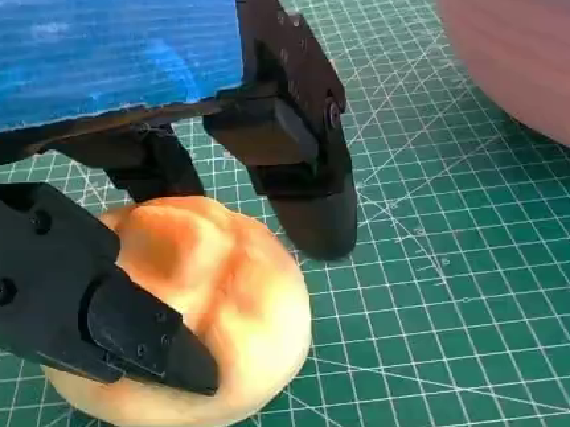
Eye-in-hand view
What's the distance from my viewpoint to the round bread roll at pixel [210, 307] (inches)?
4.8 inches
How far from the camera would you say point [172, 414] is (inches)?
5.0 inches
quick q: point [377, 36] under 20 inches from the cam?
yes
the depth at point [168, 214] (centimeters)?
12.8 centimeters
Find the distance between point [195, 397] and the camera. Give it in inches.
4.8 inches
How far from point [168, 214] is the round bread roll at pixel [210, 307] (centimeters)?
2.5 centimeters
